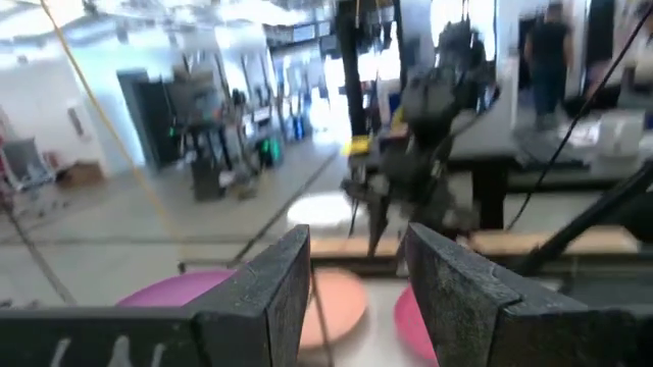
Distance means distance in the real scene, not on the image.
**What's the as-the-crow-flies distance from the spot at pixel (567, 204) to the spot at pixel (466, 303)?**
About 91.0 cm.

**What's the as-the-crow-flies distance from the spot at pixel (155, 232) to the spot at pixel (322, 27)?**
About 361.7 cm.

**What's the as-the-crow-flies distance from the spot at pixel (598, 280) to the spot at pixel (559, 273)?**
About 5.7 cm.

